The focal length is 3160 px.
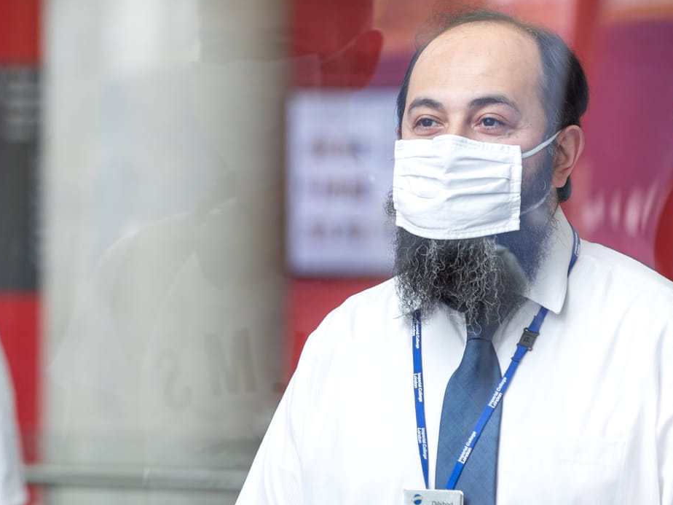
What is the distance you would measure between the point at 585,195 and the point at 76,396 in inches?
93.5

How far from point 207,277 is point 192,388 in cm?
46

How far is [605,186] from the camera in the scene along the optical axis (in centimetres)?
485

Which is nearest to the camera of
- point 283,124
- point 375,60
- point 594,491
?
point 594,491

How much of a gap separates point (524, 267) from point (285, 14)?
6.19 feet

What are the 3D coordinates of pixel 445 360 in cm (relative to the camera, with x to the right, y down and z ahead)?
(15, 15, 449)

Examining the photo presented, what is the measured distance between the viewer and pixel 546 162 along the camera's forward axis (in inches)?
175

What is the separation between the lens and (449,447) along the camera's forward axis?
4.29 m

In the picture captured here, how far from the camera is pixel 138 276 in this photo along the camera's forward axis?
6961 millimetres

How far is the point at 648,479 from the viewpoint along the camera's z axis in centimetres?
416

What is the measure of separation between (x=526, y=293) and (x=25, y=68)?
7.72 feet

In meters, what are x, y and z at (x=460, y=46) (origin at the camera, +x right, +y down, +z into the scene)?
(0.18, -0.30, 4.62)

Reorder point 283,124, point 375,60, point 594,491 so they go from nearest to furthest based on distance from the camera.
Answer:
point 594,491, point 375,60, point 283,124

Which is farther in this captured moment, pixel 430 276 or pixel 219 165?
pixel 219 165

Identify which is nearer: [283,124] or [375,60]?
[375,60]

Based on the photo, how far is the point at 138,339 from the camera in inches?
273

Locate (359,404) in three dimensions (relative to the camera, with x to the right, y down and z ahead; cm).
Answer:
(3, 22, 454)

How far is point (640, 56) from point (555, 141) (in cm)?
45

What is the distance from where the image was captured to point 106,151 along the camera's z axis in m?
6.84

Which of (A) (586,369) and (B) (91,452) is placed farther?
(B) (91,452)

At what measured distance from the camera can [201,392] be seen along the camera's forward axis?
697 centimetres

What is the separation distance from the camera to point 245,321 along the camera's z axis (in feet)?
21.5

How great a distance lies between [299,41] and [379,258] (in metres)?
0.98
